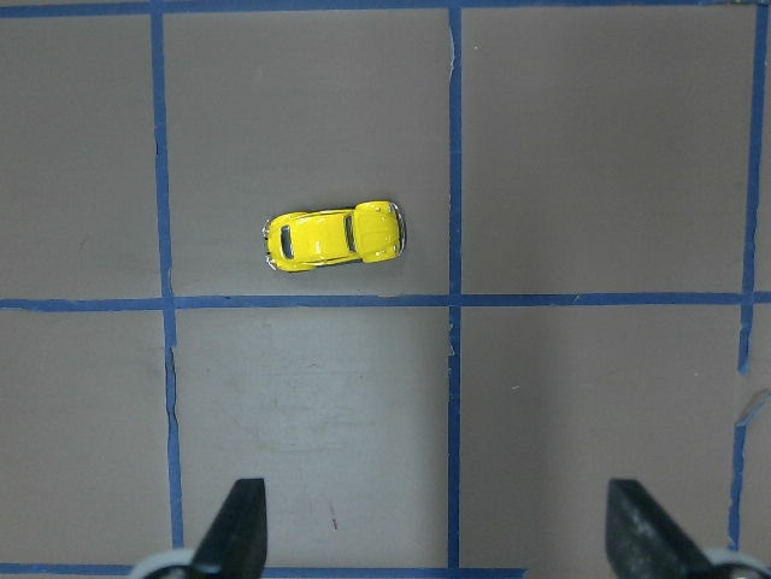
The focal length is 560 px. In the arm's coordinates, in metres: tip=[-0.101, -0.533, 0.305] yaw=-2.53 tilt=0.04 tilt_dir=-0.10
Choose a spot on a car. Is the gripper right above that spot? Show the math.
Car: at (368, 234)
Going straight down, the gripper lands at: (415, 330)
Offset right in the image: about -0.036 m
Offset up in the image: about 0.080 m
Image right, in the arm's axes = (cos(yaw), sin(yaw)) = (cos(-2.53), sin(-2.53)) = (-0.819, -0.574)
Image up, in the arm's axes = (-sin(yaw), cos(yaw)) = (0.574, -0.819)
Move = offset right * image right + offset up * image up = -0.036 * (-0.819, -0.574) + 0.080 * (0.574, -0.819) = (0.075, -0.045) m
New position = tip + move = (-0.101, -0.533) + (0.075, -0.045) = (-0.026, -0.578) m
Distance to move = sqrt(0.075^2 + (-0.045)^2) = 0.087 m
Lined up (within 0.02 m)? 0.087 >= 0.02, so no
